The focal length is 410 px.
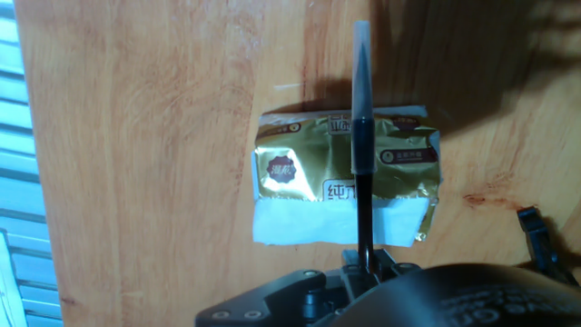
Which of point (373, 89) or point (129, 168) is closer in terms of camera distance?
point (373, 89)

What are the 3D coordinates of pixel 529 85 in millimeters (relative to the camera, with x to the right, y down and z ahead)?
(162, -55, 287)

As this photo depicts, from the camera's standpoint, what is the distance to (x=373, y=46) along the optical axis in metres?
0.276

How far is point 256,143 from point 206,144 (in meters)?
0.073

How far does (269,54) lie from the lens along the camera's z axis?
28.3 cm

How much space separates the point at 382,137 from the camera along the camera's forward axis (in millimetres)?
261

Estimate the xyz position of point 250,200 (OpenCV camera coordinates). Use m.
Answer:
(-0.039, 0.030, 0.348)

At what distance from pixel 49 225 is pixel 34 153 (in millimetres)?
74

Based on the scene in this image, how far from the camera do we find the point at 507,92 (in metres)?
0.290

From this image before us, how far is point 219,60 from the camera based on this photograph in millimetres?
286

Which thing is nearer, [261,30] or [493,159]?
[261,30]

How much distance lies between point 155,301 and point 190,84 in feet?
0.783

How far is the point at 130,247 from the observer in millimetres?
381

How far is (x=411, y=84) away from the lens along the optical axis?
289 millimetres

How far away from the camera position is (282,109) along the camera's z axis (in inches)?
11.92

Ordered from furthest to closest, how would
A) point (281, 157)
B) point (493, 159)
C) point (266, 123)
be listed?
point (493, 159) → point (266, 123) → point (281, 157)

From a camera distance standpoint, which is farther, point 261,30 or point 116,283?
point 116,283

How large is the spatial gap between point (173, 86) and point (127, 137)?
0.199ft

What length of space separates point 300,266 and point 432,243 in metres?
0.121

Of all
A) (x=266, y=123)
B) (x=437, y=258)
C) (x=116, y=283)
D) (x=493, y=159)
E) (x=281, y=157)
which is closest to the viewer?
(x=281, y=157)

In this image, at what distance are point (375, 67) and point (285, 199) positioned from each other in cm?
11.0

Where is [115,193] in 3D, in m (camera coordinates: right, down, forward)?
(-0.154, 0.024, 0.351)

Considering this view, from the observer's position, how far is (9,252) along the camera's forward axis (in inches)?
15.55
